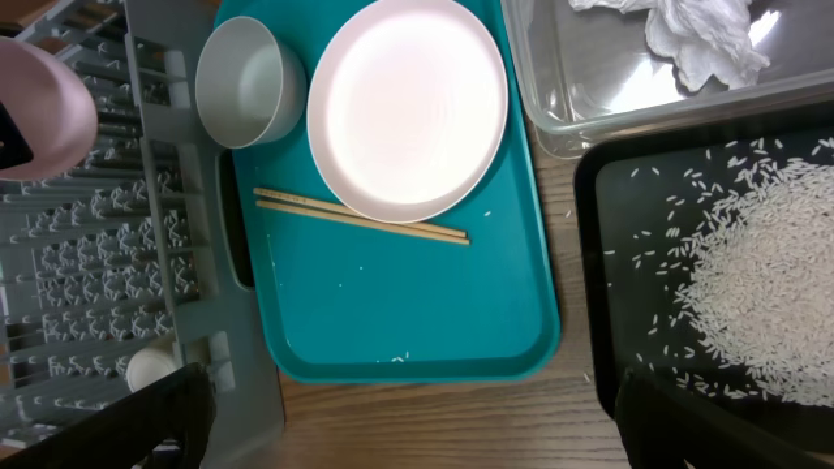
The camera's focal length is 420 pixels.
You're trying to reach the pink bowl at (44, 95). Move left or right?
Left.
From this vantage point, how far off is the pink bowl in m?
The camera is 0.303 metres from the pink bowl.
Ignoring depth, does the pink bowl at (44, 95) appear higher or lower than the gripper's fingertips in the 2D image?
In the 2D image, the pink bowl at (44, 95) appears higher than the gripper's fingertips.
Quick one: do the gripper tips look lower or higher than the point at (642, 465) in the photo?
In the photo, the gripper tips appear higher than the point at (642, 465).
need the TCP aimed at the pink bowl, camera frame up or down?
Head up to aim at the pink bowl.
